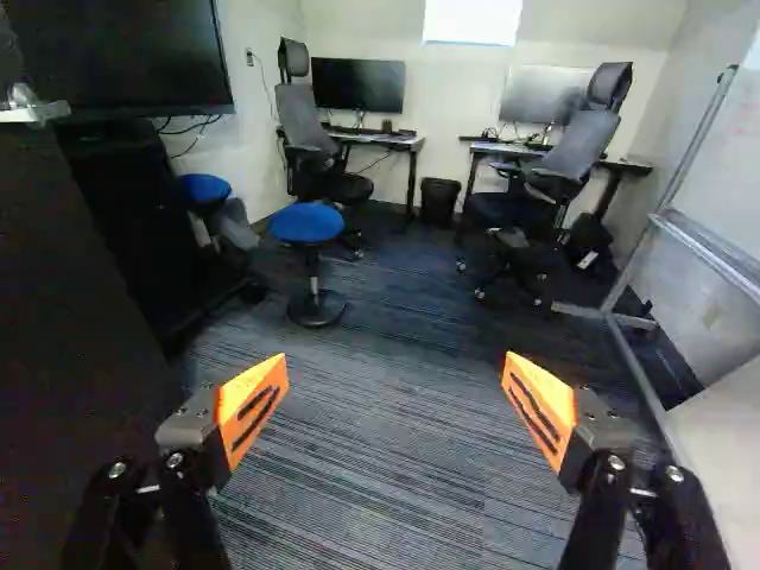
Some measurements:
Length of the monitor at pixel <371, 86> (longest side)?
82 centimeters
farther from camera: the blue stool at pixel <304, 225> or the monitor at pixel <371, 86>?
the monitor
